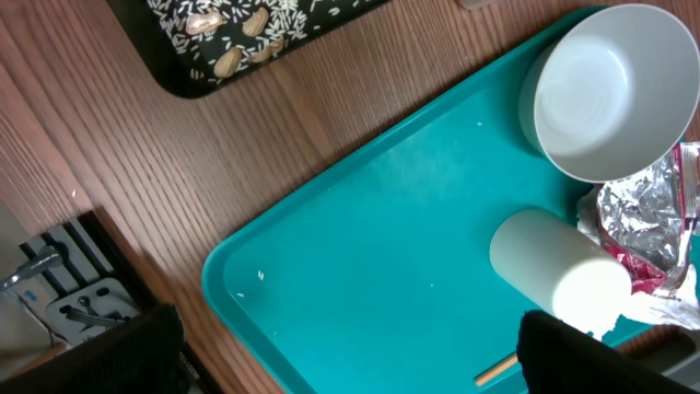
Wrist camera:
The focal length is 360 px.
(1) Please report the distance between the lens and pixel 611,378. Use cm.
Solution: 6 centimeters
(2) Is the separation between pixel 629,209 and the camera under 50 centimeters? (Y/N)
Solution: Y
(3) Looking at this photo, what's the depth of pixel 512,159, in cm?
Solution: 30 centimeters
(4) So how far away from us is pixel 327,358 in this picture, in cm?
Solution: 35 centimeters
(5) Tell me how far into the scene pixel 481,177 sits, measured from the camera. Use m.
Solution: 0.31 meters
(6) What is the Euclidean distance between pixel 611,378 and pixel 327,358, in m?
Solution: 0.32 meters
